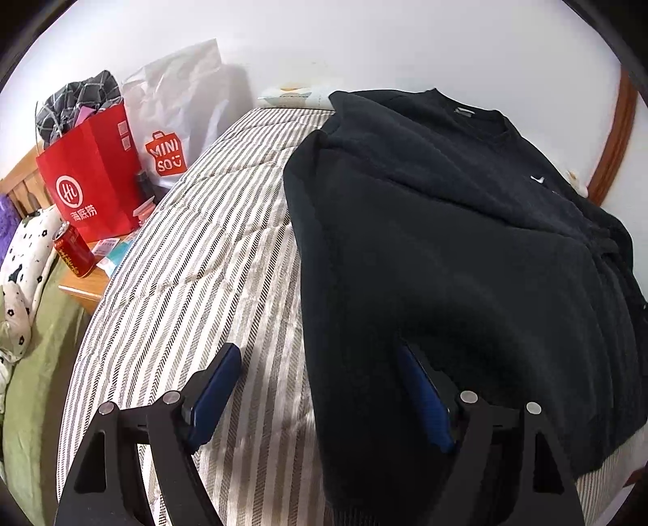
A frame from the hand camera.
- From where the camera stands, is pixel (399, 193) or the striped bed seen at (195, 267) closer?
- the striped bed seen at (195, 267)
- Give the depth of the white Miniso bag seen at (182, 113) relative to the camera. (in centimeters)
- 30.8 centimeters
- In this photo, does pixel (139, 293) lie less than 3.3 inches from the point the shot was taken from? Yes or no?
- no
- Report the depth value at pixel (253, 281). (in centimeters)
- 14.8 centimeters
